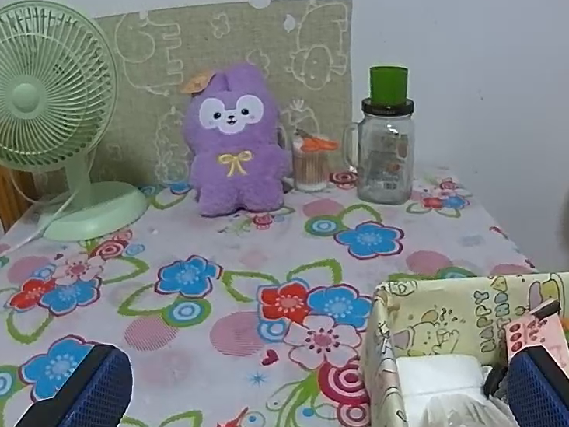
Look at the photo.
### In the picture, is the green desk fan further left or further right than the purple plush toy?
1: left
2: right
1: left

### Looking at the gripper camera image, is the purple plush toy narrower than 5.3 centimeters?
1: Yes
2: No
2: No

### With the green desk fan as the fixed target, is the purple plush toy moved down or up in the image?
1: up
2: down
1: up

